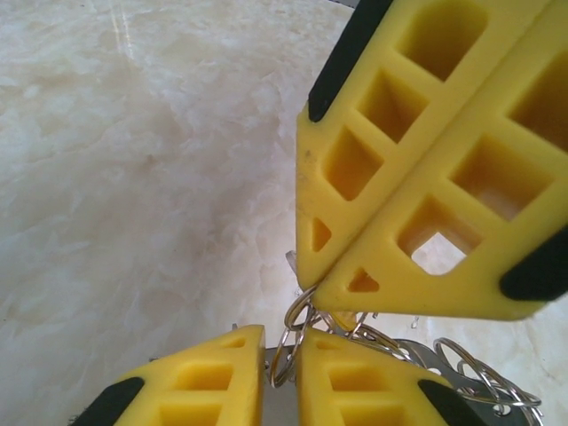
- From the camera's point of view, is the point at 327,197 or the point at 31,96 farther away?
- The point at 31,96.
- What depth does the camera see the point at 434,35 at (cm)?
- 5.8 centimeters.
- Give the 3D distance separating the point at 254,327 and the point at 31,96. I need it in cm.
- 31.7 centimeters.
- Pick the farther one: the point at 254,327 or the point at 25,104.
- The point at 25,104.
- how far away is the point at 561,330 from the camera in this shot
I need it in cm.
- 24.1 centimeters.
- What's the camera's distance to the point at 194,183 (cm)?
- 26.7 centimeters.
